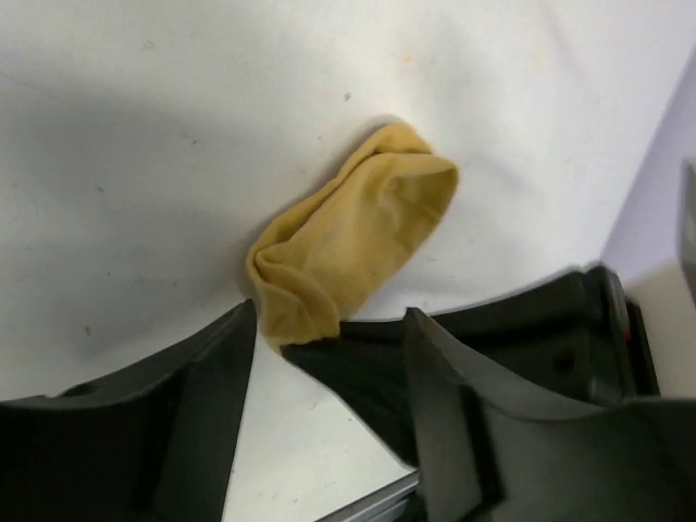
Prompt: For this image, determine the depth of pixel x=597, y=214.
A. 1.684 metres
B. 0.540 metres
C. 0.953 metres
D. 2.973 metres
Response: B

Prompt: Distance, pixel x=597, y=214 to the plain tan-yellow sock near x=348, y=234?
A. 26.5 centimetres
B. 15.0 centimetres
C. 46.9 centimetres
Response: C

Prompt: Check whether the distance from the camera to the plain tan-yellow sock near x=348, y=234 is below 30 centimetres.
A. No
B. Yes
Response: B

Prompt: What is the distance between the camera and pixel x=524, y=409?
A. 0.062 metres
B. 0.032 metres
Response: A

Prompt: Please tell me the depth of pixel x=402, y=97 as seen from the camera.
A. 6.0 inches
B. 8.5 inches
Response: B

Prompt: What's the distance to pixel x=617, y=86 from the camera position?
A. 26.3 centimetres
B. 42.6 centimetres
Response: B

